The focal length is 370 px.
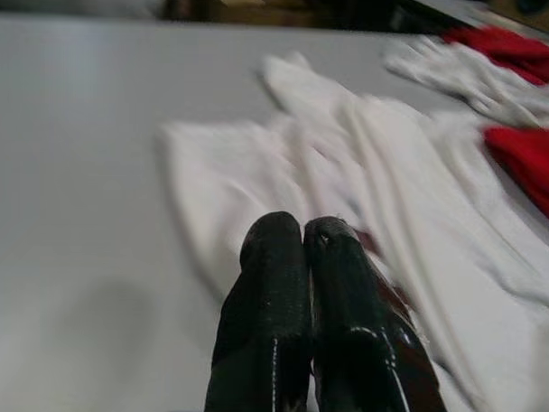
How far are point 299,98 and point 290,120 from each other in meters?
0.072

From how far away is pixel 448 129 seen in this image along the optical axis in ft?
1.262

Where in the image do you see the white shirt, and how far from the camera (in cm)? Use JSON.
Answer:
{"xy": [343, 196], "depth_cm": 24.0}

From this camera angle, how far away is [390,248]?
0.219 metres

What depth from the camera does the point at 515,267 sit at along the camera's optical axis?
23.8cm

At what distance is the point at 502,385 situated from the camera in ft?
0.535

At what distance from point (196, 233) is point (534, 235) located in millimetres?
260

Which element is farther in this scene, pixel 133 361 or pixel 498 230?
pixel 498 230

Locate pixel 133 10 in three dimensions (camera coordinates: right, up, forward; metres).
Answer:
(-0.332, 0.459, 0.850)

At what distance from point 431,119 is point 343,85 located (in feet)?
0.330

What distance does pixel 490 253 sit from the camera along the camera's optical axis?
0.793 feet

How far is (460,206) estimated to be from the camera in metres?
0.274

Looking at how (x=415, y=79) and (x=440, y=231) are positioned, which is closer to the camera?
(x=440, y=231)

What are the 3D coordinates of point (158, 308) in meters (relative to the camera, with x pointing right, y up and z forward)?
(-0.051, -0.045, 0.160)

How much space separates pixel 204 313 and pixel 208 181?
0.080 m

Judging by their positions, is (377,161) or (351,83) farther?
(351,83)

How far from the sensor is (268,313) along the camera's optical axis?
0.198 ft

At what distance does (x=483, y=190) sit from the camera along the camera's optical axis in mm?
298
